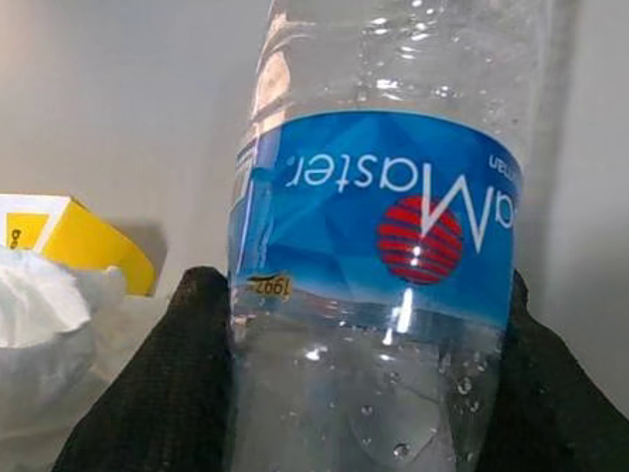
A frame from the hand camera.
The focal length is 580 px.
The real-world distance between the point at (197, 343) and the bottle near (383, 244) is approximately 26 mm.
The real-world distance between the point at (366, 323) and the point at (306, 363) is approximately 9 mm.
The real-world distance between the point at (336, 311) and the point at (278, 209) is approximately 16 mm.
